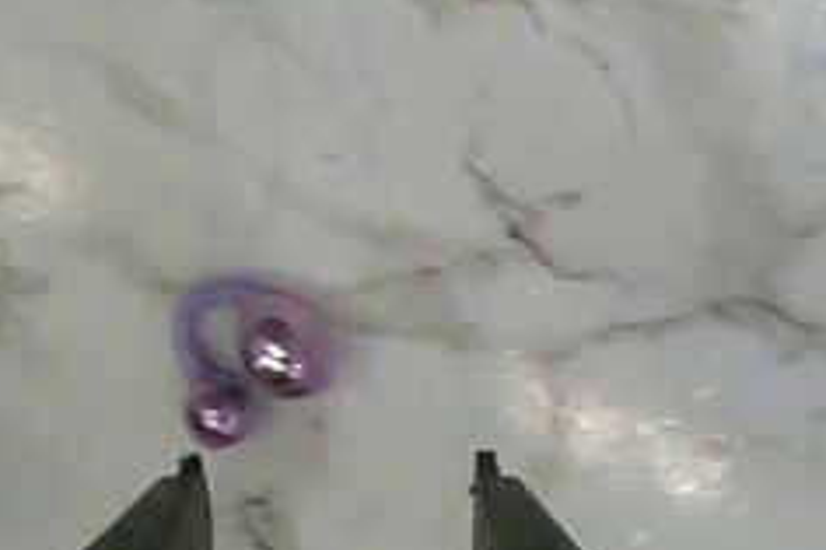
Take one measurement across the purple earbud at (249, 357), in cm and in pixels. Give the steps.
True size ~ 2.5 cm
Edge pixels: (184, 368), (330, 345)
Apparent size = sqrt((330 - 184)**2 + (368 - 345)**2) = 148 px
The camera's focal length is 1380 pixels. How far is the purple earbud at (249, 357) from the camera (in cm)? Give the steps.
Distance from the camera = focal length * true size / apparent size = 1380 * 2.5 / 148 = 23.3 cm
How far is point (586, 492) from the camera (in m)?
0.244
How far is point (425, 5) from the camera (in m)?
0.216
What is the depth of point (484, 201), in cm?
22.6
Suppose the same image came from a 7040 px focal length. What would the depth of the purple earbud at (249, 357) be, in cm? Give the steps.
Distance from the camera = focal length * true size / apparent size = 7040 * 2.5 / 148 = 118.9 cm
